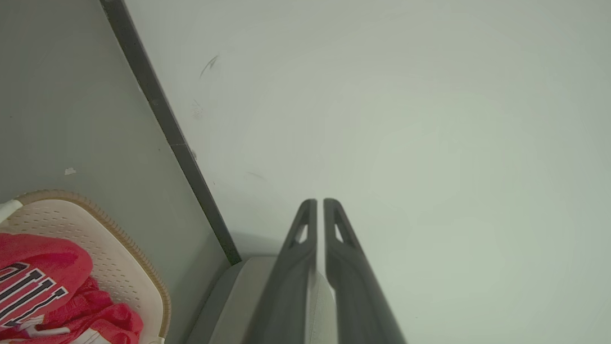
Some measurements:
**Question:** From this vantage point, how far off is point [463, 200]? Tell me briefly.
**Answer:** 58.7 cm or so.

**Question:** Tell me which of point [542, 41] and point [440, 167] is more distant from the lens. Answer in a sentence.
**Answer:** Point [440, 167] is further.

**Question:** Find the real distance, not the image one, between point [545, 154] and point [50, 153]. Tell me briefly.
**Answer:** About 84.4 cm, straight-line.

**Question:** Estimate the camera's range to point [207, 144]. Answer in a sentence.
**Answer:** It's 63.6 cm away.

